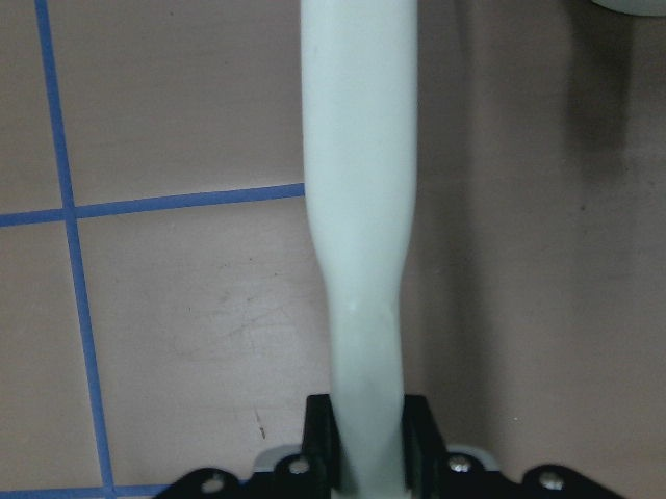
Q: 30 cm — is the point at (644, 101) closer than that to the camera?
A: No
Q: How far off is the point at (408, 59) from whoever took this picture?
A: Around 13.8 cm
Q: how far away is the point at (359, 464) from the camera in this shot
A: Around 11.4 cm
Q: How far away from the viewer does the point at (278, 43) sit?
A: Around 36.7 cm
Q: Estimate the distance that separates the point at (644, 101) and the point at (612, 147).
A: Around 4.0 cm
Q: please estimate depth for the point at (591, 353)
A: Around 37.3 cm
